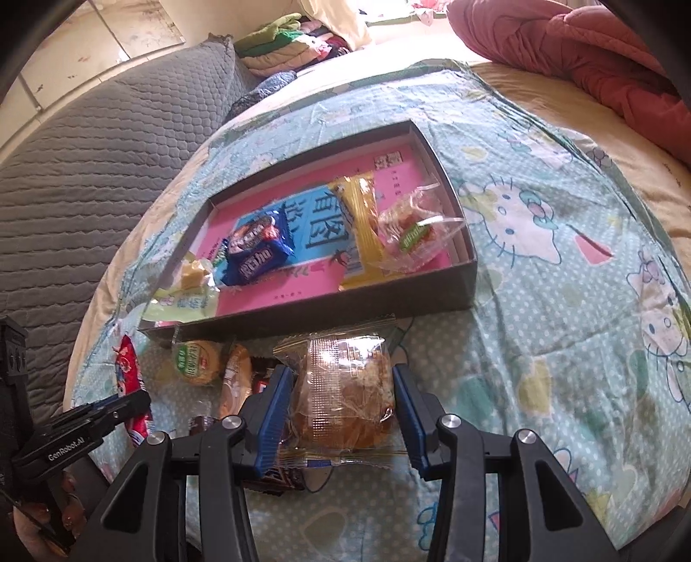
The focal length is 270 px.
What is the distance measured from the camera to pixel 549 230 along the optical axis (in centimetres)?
14.7

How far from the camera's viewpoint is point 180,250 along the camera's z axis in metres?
0.288

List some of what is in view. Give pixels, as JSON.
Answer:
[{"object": "clear-wrapped cake", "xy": [341, 389]}]

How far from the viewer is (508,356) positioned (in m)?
0.115

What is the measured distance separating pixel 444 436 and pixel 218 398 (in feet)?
0.541

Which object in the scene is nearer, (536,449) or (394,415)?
(536,449)

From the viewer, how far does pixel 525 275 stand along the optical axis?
134 millimetres

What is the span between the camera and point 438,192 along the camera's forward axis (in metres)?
0.164

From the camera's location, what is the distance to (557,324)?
0.111m

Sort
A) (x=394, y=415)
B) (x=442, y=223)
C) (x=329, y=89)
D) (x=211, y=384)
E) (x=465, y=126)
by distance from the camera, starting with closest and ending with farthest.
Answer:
(x=394, y=415) → (x=442, y=223) → (x=211, y=384) → (x=465, y=126) → (x=329, y=89)

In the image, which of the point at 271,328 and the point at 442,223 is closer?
the point at 442,223

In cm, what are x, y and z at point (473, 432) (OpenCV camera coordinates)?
(4.1, 4.0, 6.8)

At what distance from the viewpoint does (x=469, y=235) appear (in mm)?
125

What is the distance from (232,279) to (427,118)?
33.2cm

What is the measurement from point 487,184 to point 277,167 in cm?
24.8

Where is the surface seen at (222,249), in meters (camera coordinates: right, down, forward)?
(-0.140, -0.062, 0.283)

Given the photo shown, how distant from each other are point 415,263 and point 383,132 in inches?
8.25

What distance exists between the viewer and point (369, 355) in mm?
111
